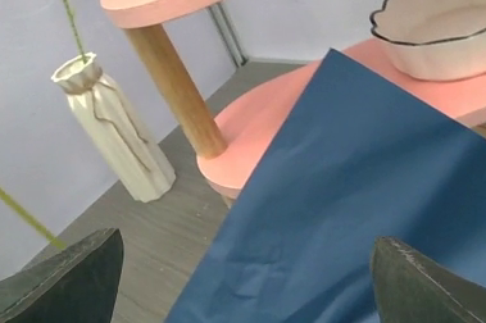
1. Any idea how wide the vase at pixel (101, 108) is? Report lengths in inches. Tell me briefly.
About 3.0 inches, judging by the image.
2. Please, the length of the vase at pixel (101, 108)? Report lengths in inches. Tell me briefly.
About 9.7 inches, I think.
